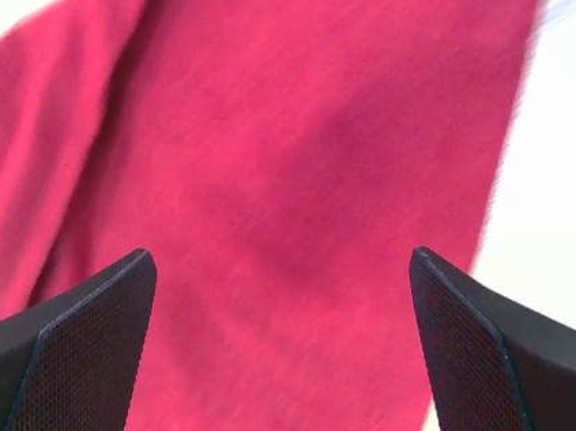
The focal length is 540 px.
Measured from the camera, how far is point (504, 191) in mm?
209

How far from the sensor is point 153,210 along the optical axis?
0.23 meters

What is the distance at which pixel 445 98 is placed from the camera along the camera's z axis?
0.20m

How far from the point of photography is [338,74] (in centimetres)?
20.5

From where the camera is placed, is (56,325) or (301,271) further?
(301,271)

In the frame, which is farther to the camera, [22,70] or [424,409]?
[424,409]

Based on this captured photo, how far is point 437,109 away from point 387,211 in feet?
0.15

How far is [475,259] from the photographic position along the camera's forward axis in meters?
0.22

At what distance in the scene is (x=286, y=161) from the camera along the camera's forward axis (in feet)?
0.71

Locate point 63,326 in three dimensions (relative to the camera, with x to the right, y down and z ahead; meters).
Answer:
(-0.040, 0.020, 0.096)

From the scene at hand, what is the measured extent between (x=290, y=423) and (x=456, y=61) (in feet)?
0.57

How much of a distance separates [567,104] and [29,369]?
0.20 meters

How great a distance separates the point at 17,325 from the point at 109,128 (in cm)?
14.2

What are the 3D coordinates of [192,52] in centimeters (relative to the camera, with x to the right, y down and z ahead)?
(-3.8, -6.5, 21.0)

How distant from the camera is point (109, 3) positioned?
0.20 meters

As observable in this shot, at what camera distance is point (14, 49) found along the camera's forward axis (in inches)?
8.50

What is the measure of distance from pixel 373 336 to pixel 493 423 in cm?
14.6

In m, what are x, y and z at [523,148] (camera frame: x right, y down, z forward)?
(0.092, -0.026, 0.204)

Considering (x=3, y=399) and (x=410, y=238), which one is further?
(x=410, y=238)

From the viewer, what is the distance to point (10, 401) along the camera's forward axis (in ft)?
0.26

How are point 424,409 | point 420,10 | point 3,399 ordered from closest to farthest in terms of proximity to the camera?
point 3,399 < point 420,10 < point 424,409

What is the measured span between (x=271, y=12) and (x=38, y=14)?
95 mm

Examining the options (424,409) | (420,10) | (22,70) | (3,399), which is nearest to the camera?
(3,399)
